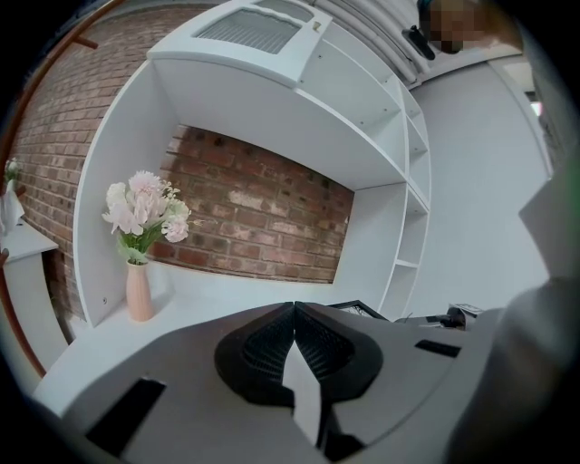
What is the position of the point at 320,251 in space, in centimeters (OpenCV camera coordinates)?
(13.3, 8.1, 60.1)

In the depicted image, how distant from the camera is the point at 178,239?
0.175 meters

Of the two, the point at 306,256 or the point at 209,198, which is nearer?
the point at 209,198

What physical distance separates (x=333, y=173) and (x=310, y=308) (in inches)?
18.36

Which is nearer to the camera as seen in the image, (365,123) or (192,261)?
(192,261)

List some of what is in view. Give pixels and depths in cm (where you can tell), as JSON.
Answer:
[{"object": "vase", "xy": [138, 292]}, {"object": "brick wall", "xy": [254, 223], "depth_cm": 47.4}]

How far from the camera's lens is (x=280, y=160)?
1.586ft

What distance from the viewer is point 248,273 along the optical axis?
483mm

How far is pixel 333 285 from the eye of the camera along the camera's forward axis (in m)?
0.536

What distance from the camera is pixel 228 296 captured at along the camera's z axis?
0.383 meters

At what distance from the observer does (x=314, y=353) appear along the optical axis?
3.08 inches

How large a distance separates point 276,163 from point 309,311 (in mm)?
507

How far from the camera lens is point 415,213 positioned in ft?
1.598

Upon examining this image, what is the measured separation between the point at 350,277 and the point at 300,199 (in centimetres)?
35.3

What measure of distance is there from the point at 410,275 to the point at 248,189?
2.415 ft

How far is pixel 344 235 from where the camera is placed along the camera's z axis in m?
0.650

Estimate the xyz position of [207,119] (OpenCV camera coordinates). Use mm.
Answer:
(-219, -305, 270)

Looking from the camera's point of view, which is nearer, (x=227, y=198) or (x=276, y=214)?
(x=227, y=198)
